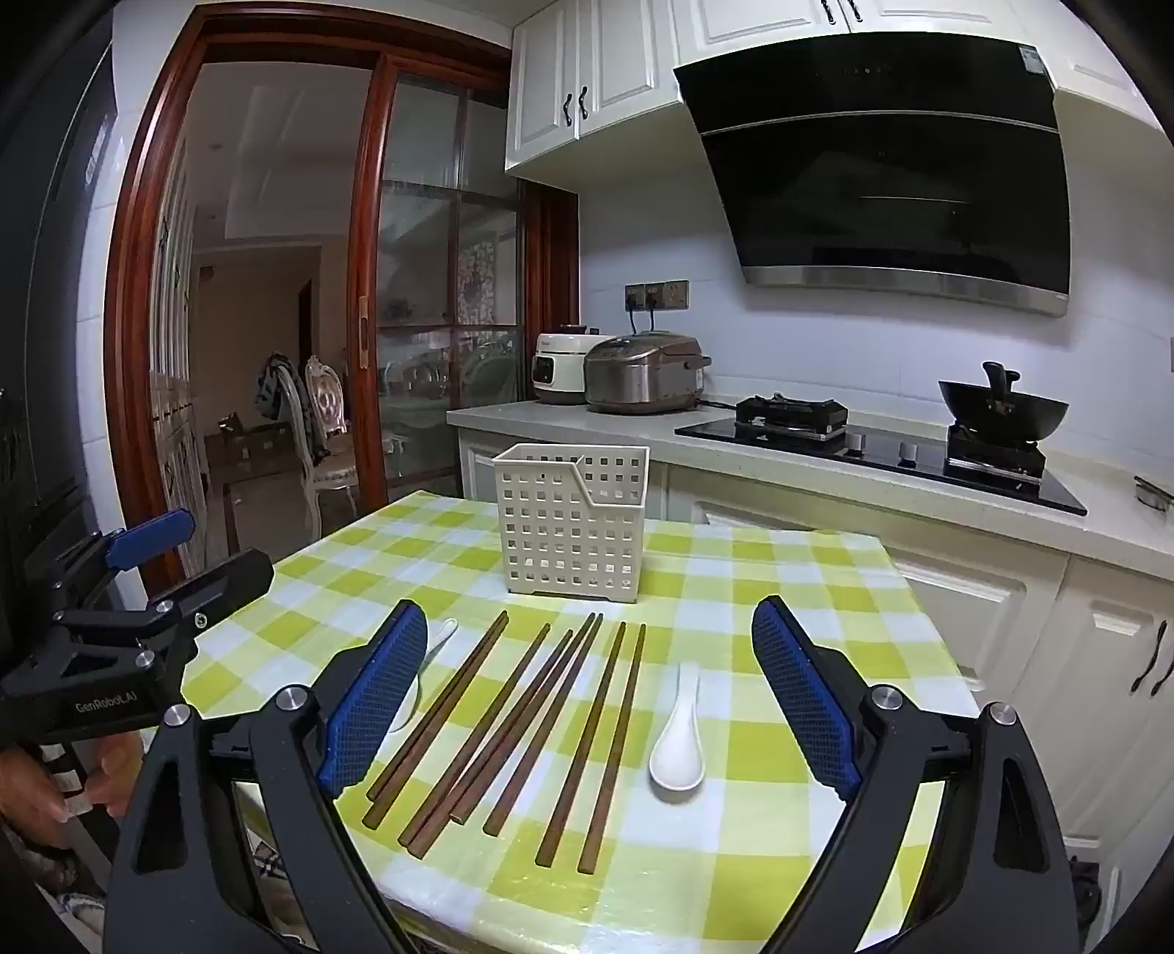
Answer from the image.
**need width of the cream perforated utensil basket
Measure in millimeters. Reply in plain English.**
Somewhere near 145 mm.

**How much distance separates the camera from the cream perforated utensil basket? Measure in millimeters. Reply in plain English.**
The camera is 434 mm from the cream perforated utensil basket.

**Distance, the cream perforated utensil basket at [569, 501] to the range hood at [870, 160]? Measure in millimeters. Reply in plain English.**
Straight line: 990 mm.

